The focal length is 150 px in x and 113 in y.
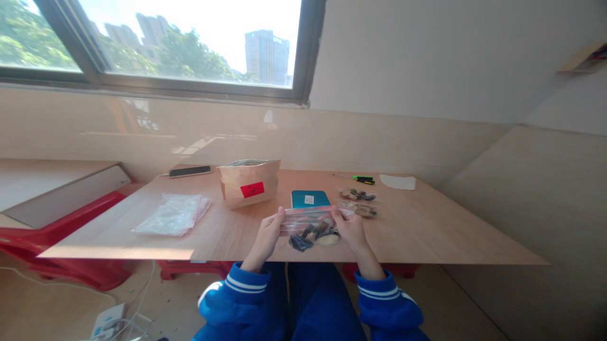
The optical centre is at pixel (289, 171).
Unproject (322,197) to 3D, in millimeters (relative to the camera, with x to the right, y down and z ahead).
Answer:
(119, 124, 547)

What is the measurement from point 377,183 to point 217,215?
0.679m

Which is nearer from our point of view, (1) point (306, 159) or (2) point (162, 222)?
(2) point (162, 222)

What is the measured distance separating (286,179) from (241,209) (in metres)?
0.282

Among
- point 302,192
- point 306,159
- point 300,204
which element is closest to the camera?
point 300,204

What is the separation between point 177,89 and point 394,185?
1024 millimetres

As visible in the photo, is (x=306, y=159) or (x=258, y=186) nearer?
(x=258, y=186)

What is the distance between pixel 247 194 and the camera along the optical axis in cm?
46.1

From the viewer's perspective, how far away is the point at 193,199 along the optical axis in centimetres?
50.6

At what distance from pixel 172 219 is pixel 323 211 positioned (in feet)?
1.374

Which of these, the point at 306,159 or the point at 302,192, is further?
the point at 306,159

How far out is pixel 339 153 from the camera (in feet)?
2.606

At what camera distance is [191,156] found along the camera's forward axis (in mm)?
853

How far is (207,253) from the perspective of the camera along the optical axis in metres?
0.356

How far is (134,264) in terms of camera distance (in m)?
0.718

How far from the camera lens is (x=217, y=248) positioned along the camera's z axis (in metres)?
0.371

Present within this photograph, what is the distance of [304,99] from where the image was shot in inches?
22.48

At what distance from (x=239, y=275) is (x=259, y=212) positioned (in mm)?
262

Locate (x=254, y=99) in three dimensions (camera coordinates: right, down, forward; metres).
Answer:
(-0.134, -0.365, 0.577)

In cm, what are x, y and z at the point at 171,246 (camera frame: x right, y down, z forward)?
(-28.6, 24.2, 36.5)

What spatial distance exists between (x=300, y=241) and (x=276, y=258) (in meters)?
0.126

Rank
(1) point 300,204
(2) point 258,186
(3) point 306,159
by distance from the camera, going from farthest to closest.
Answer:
1. (3) point 306,159
2. (1) point 300,204
3. (2) point 258,186

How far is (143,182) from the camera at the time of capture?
0.791 meters
